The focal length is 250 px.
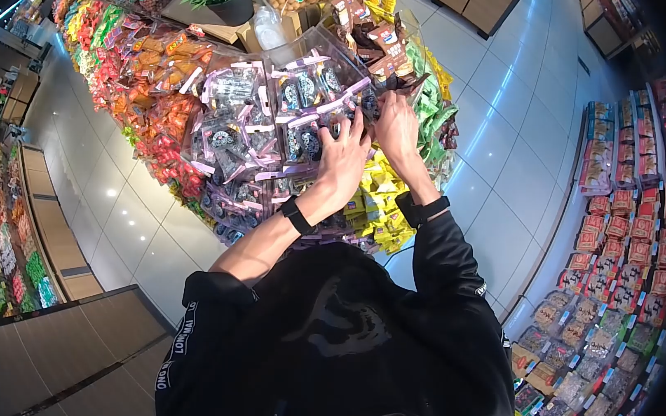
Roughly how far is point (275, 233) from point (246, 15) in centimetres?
44.0

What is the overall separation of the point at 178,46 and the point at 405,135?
516 mm

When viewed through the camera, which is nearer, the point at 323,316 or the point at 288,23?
the point at 323,316

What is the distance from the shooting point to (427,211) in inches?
16.39

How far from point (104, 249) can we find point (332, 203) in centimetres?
267.5

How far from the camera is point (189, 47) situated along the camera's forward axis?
39.1 centimetres

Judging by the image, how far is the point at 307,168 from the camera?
18.61 inches

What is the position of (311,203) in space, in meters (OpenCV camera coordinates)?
(-0.032, -0.006, 0.382)

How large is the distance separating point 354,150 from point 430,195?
0.500 feet

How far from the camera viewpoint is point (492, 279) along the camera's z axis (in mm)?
1577

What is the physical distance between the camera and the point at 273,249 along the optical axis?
372 millimetres

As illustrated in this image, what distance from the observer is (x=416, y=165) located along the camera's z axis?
41.6cm

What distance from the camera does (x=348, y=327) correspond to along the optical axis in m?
0.318

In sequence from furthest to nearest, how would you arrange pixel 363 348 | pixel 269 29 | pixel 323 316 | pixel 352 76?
pixel 352 76, pixel 269 29, pixel 323 316, pixel 363 348

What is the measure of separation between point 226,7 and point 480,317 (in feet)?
2.195

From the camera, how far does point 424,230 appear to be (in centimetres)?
42.9

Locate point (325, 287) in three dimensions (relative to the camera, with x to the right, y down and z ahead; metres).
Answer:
(-0.011, 0.133, 0.404)

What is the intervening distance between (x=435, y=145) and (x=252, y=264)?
62.2 centimetres

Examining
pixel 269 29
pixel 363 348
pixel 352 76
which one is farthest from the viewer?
pixel 352 76

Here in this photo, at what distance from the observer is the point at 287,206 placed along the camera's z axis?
0.378 metres

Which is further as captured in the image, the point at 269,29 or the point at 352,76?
the point at 352,76

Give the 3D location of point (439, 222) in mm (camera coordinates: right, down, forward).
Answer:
(184, 25, 409)
